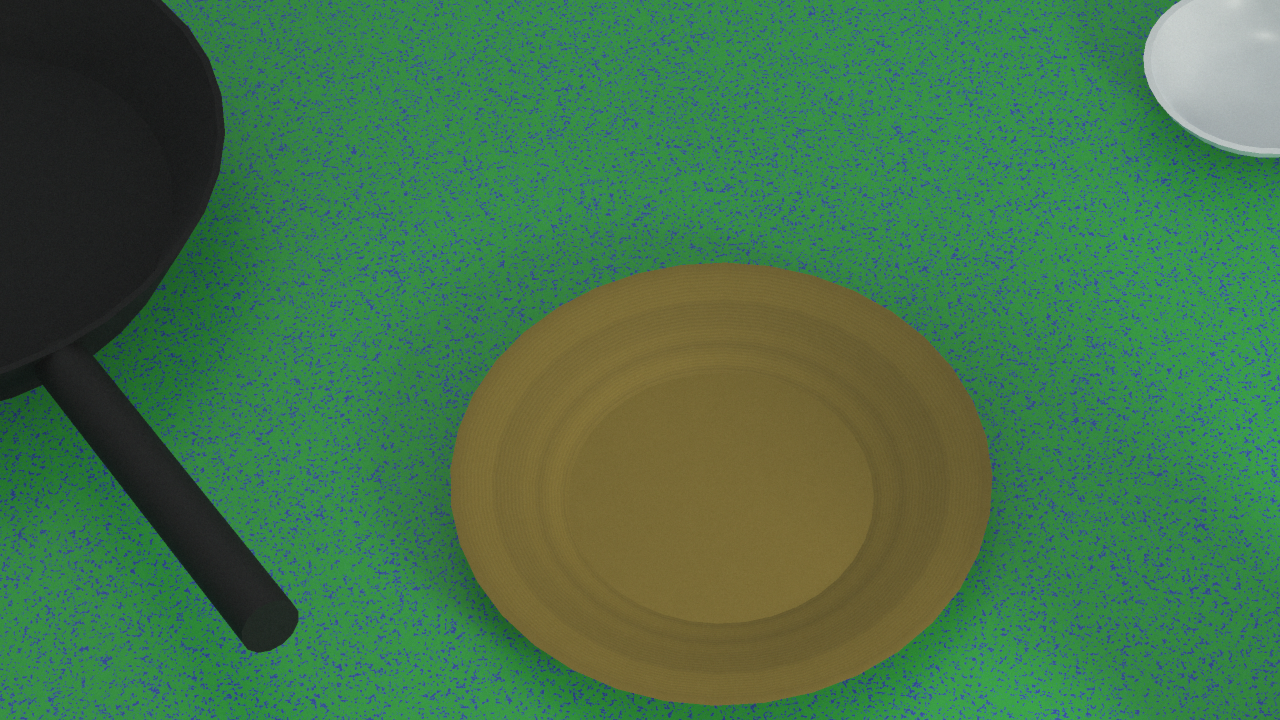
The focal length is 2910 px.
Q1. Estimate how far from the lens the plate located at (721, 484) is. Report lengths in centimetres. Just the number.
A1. 109.7

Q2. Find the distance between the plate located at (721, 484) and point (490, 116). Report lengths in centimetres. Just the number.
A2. 21.4

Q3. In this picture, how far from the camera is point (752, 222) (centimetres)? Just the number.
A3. 118.1

